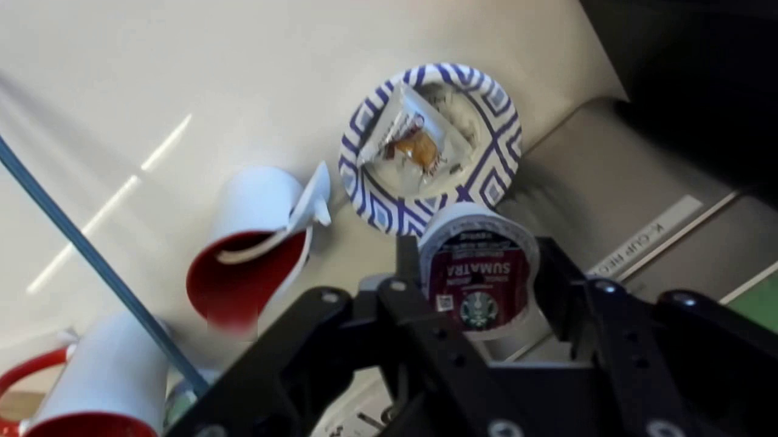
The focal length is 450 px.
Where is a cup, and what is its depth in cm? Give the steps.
Location: (231, 284)
Endpoints: (208, 320), (293, 176)
Apparent size = √((293 − 208)² + (320 − 176)²) = 167 px
Real size ≈ 12.6 cm
Distance from the camera = focal length × real size / apparent size = 450 × 12.6 / 167 = 34.0 cm
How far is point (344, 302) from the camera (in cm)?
11.5
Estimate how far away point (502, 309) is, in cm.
16.7
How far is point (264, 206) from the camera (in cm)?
31.8
